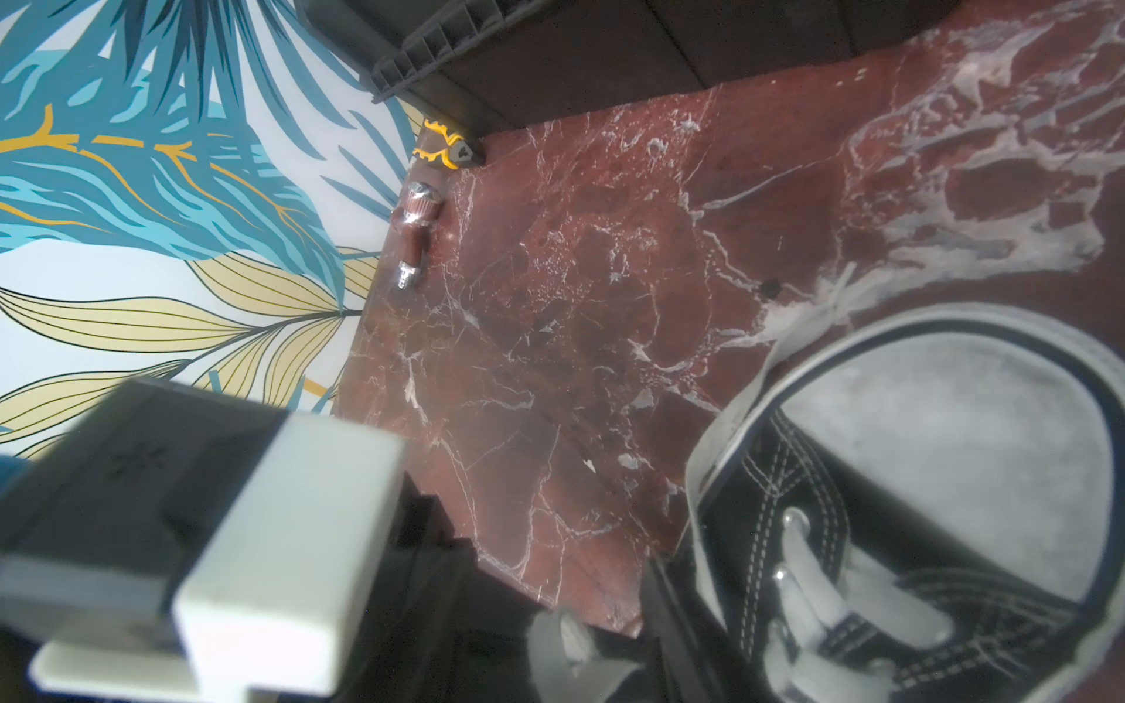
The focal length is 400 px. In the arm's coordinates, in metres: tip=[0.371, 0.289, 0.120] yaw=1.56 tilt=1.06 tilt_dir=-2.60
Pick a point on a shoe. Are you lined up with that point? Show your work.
Shoe: pixel (904, 548)
Going straight down, the gripper lands at: (554, 571)
Gap right in the image ~ 0.062 m
Gap up in the image ~ 0.005 m
Image right, in the arm's axes = (cos(yaw), sin(yaw)) = (cos(1.56), sin(1.56)) = (0.011, 1.000)
Image up, in the arm's axes = (-sin(yaw), cos(yaw)) = (-1.000, 0.011)
Move = gap right * image right + gap up * image up = 0.062 * (0.011, 1.000) + 0.005 * (-1.000, 0.011) = (-0.004, 0.062) m
Goal = tip + move = (0.371, 0.289) + (-0.004, 0.062) = (0.367, 0.351) m
Length of the move = sqrt((-0.004)**2 + 0.062**2) = 0.062 m
Lined up (within 0.02 m)? 0.062 >= 0.02, so no
